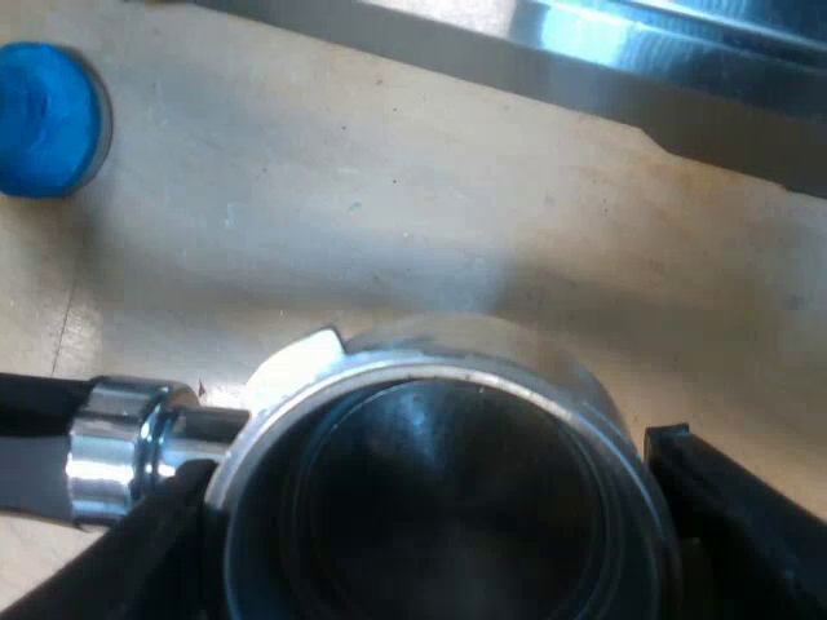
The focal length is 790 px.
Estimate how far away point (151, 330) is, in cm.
26.8
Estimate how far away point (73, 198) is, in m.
0.271
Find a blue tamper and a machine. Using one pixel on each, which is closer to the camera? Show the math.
Blue tamper: pixel (48, 118), depth ≈ 24.9 cm
Machine: pixel (620, 60), depth ≈ 18.2 cm
Depths: 18.2 < 24.9
Closer: machine
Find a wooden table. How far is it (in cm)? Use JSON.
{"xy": [388, 207], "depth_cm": 25.0}
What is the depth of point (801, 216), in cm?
22.7
